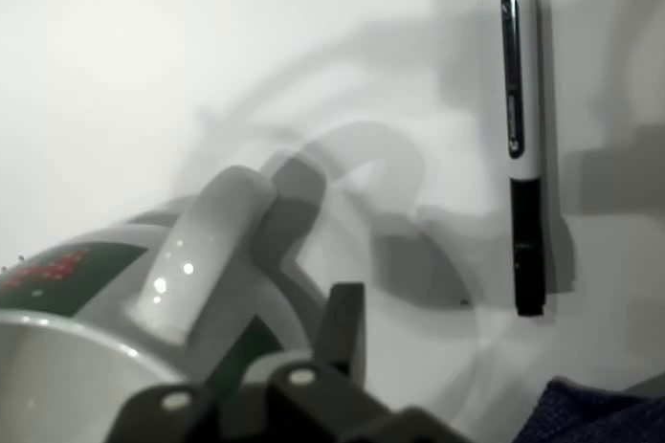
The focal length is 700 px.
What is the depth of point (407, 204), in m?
0.246
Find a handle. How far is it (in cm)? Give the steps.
Position in the image: (216, 224)
Endpoints: (150, 332), (251, 170)
Size in pixels = sqrt((251 - 150)^2 + (332 - 170)^2) = 191 px
Actual size ≈ 5.2 cm
Distance from the camera = focal length * actual size / size in pixels = 700 * 5.2 / 191 = 19.1 cm
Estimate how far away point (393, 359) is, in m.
0.273
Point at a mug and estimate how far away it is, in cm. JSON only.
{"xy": [144, 307], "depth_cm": 17.8}
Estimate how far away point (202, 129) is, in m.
0.241
